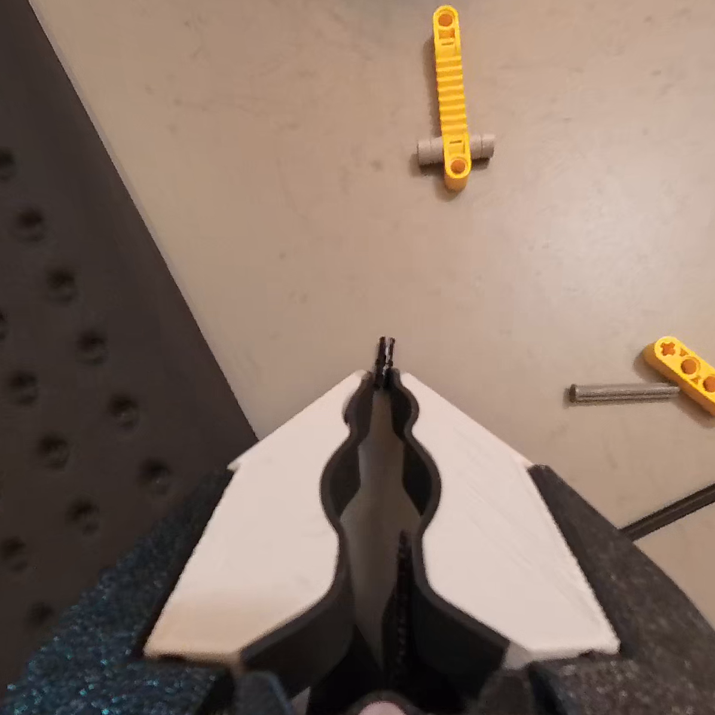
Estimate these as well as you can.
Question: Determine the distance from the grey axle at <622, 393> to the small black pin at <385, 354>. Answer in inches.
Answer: roughly 2.9 in

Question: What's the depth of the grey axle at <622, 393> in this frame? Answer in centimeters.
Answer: roughly 14.2 cm

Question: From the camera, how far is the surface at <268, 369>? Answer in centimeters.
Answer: roughly 16.1 cm

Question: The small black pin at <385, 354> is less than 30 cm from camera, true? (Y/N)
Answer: Y

